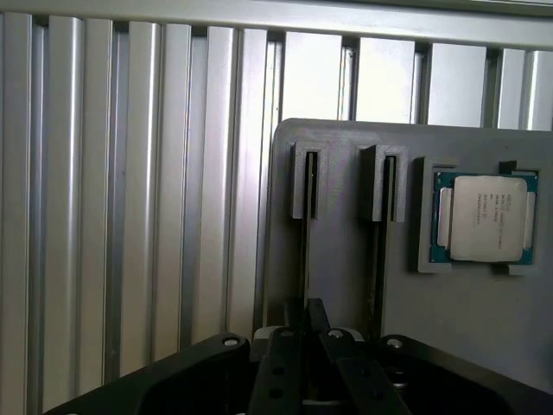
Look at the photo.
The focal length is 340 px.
> Before the grasp: does the square chip fit within a 0.03 m grip aperture?
no
> Taking depth into account, what's the distance between the square chip near column 488, row 219 and the matte grey plastic holder near column 484, row 328? Use m.
about 0.06 m
> Say how far the ram near column 304, row 251 is from the ribbed aluminium table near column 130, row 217. Use m.
about 0.09 m
